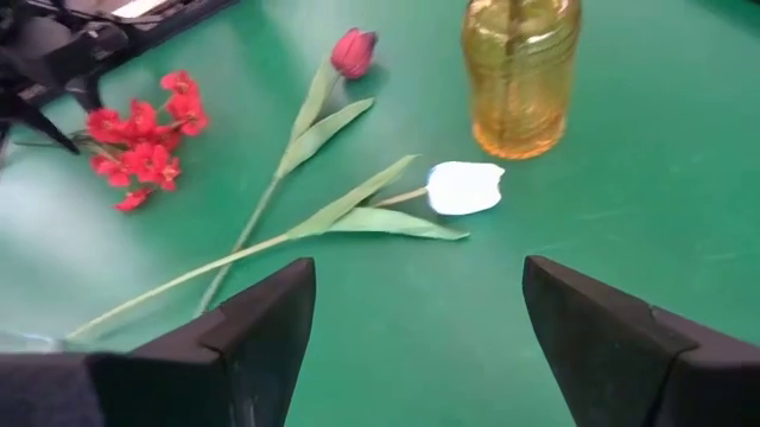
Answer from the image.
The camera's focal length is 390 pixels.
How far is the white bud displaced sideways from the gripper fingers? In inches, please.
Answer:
Right 1.9 inches
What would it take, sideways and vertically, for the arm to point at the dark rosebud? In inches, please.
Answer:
Left 1.2 inches, up 2.7 inches
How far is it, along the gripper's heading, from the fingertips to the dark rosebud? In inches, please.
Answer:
10.6 inches
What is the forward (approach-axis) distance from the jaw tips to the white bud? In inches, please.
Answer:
5.5 inches
